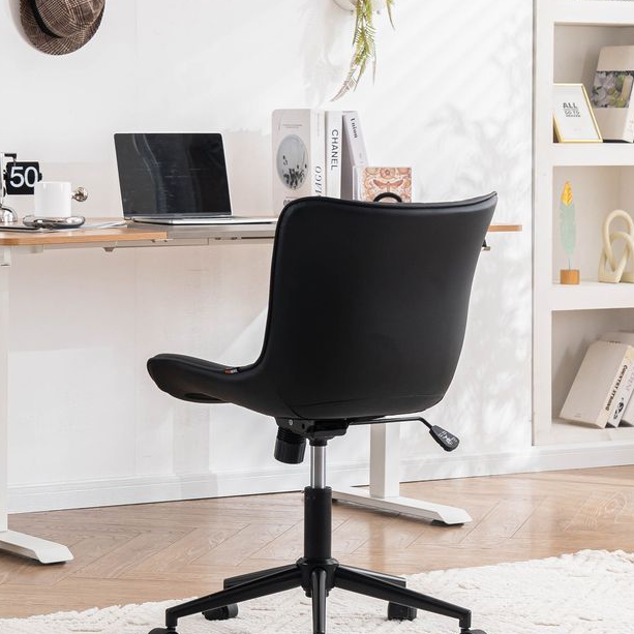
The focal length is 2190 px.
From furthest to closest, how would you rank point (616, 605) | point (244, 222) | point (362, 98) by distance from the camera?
1. point (362, 98)
2. point (244, 222)
3. point (616, 605)

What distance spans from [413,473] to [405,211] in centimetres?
308

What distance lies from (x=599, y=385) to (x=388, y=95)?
4.49 feet

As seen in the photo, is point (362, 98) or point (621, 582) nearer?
point (621, 582)

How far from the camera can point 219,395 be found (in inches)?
157

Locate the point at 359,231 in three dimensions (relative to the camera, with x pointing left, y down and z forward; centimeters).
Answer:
(-7, -14, 369)

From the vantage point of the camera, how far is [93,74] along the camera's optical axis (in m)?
6.02

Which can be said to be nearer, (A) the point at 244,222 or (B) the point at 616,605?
(B) the point at 616,605

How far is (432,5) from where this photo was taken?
6586 mm

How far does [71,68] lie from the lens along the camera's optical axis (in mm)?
5980

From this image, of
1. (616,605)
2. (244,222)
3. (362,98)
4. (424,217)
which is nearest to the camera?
(424,217)

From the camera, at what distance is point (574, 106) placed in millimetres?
7110

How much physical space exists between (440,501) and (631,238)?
1453mm

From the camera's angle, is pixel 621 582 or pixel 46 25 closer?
pixel 621 582

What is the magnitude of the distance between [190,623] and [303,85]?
241 cm

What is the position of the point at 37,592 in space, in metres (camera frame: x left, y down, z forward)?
(0.61, 0.60, 4.80)

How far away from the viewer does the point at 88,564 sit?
17.0ft

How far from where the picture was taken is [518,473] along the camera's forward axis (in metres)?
6.90

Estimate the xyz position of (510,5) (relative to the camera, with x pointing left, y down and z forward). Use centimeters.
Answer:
(-59, -95, 672)

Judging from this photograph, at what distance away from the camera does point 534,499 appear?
6303 millimetres

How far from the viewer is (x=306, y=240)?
145 inches

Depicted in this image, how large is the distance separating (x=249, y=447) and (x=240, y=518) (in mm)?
539

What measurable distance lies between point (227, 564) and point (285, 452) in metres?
1.18
